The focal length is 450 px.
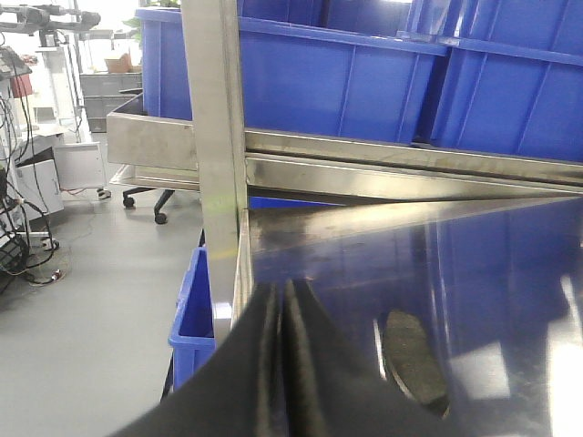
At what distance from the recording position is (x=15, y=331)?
1629 millimetres

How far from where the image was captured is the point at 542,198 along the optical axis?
2.086 feet

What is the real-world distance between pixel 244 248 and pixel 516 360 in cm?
28.6

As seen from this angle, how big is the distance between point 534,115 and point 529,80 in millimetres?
56

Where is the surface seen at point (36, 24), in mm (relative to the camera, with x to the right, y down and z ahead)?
(-1162, -832, 2145)

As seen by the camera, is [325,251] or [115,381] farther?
[115,381]

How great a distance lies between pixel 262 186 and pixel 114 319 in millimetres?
1309

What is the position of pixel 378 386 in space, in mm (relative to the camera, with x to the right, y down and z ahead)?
(15, 30, 72)

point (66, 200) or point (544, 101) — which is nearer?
point (544, 101)

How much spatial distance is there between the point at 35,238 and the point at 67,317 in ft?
2.211

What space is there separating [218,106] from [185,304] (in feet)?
1.526

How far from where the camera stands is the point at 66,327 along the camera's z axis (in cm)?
164.2

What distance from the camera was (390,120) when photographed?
0.733m

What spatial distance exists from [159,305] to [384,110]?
1351mm

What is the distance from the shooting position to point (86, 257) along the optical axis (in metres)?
2.127

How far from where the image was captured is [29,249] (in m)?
2.050

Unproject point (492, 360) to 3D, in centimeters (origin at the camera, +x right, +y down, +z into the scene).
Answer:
(15.2, 11.7, 32.9)

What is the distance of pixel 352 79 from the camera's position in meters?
0.702

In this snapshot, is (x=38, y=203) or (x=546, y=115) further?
(x=38, y=203)

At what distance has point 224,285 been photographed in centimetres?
65.6

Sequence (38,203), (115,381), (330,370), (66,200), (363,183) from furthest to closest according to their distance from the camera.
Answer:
(66,200) > (38,203) > (115,381) > (363,183) > (330,370)

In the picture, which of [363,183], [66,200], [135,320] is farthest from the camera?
[66,200]

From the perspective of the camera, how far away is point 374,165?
662 mm
